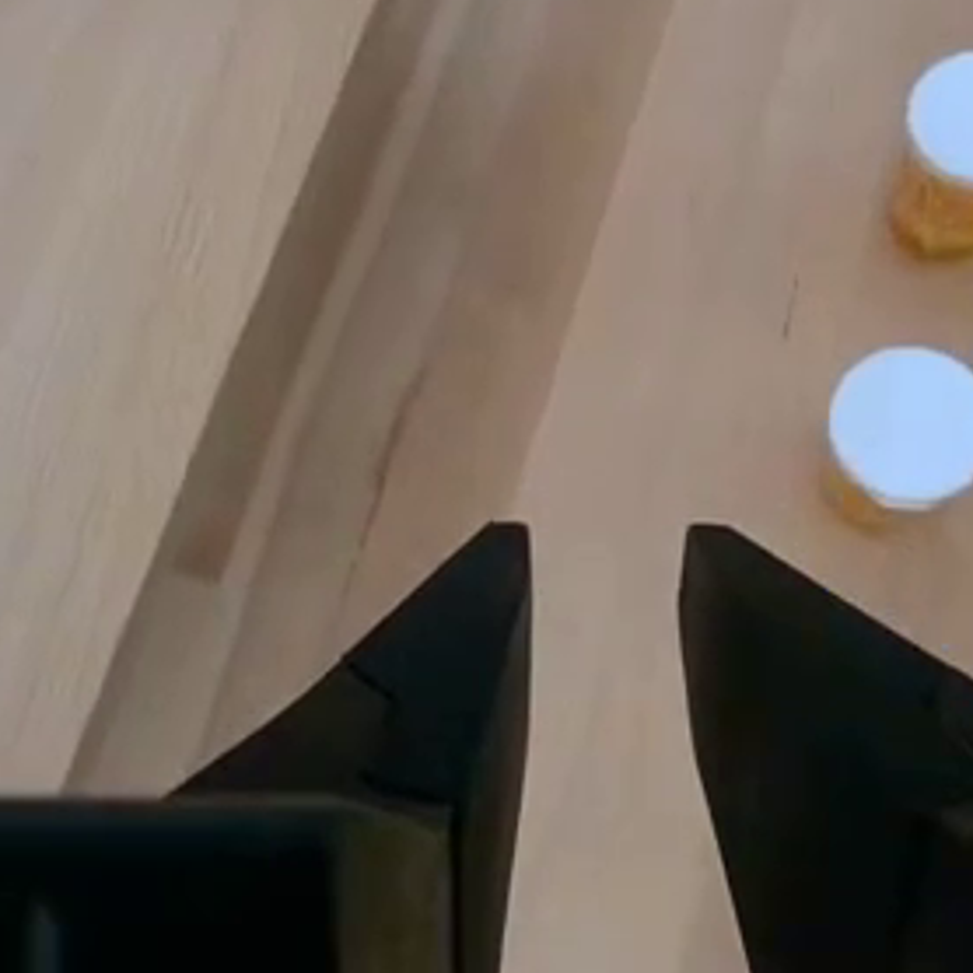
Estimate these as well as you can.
Q1. Which half of the picture (right or left) would you mask so that the white cap near (908, 411) stays visible?
A1. left

Q2. Should the camera swing right or left to carry the white cap near (908, 411) away from the centre of the view?
A2. left

